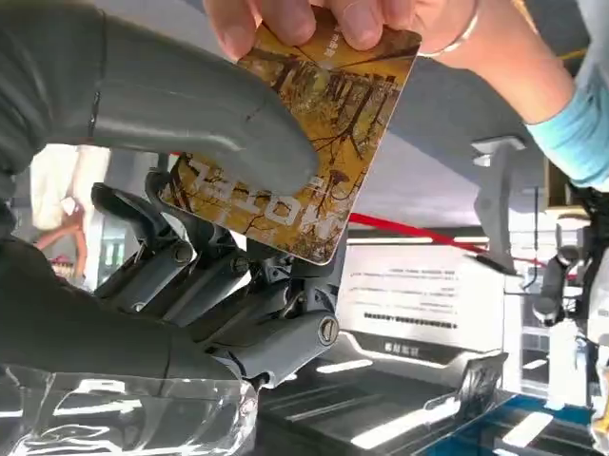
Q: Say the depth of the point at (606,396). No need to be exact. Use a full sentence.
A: The point at (606,396) sits 146 centimeters from the camera.
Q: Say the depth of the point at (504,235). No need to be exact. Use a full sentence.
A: The point at (504,235) sits 314 centimeters from the camera.
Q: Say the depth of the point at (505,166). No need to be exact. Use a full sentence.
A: The point at (505,166) sits 319 centimeters from the camera.
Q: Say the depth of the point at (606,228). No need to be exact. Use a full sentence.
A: The point at (606,228) sits 165 centimeters from the camera.
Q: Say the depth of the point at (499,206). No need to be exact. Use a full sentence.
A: The point at (499,206) sits 313 centimeters from the camera.
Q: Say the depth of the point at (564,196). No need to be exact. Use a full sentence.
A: The point at (564,196) sits 206 centimeters from the camera.
